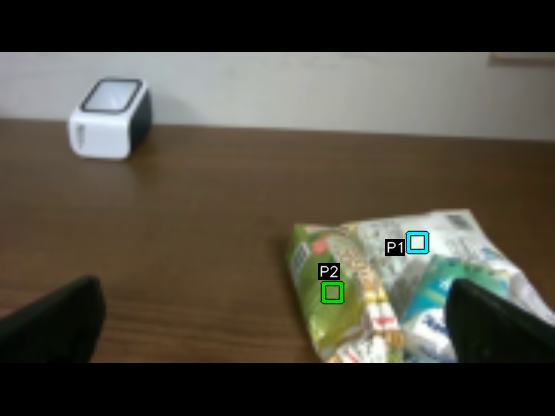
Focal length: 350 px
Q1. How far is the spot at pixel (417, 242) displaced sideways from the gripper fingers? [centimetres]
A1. Close to 12 centimeters to the right.

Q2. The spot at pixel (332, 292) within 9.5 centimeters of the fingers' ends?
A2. No.

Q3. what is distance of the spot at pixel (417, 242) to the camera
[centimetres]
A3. It's roughly 30 centimeters from the lens.

